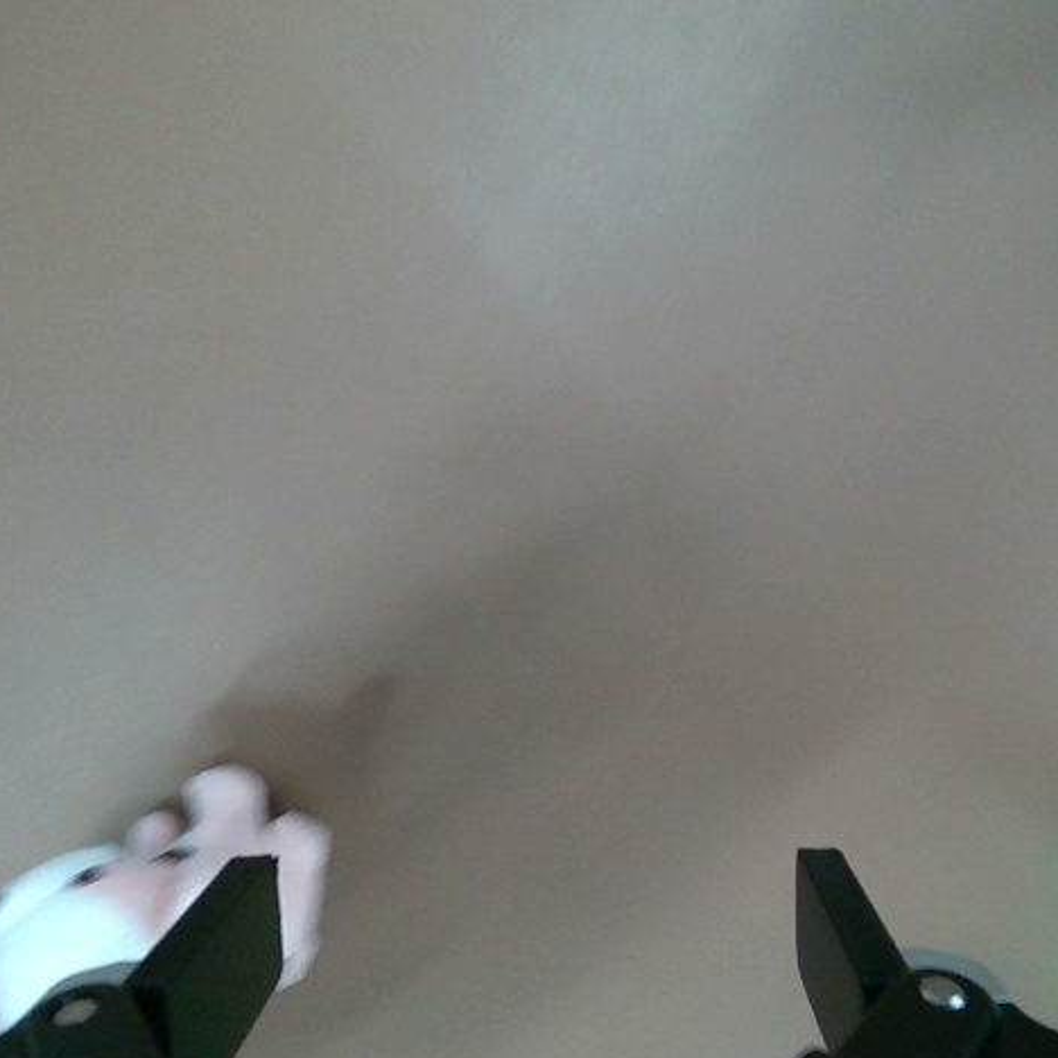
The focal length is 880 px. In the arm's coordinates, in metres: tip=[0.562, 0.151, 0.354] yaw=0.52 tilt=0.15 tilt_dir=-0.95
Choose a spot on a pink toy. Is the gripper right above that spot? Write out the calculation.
Pink toy: at (84, 914)
Spot straight below the gripper: (560, 488)
Error right in the image ≈ -0.228 m
Error up in the image ≈ -0.171 m
Image right, in the arm's axes = (cos(yaw), sin(yaw)) = (cos(0.52), sin(0.52)) = (0.868, 0.497)
Image up, in the arm's axes = (-sin(yaw), cos(yaw)) = (-0.497, 0.868)
Move = error right × image right + error up × image up = -0.228 × (0.868, 0.497) + (-0.171) × (-0.497, 0.868) = (-0.113, -0.262) m
Goal = tip + move = (0.562, 0.151) + (-0.113, -0.262) = (0.449, -0.111) m
Distance to move = √((-0.113)² + (-0.262)²) = 0.285 m
Lined up (within 0.02 m)? 0.285 ≥ 0.02, so no
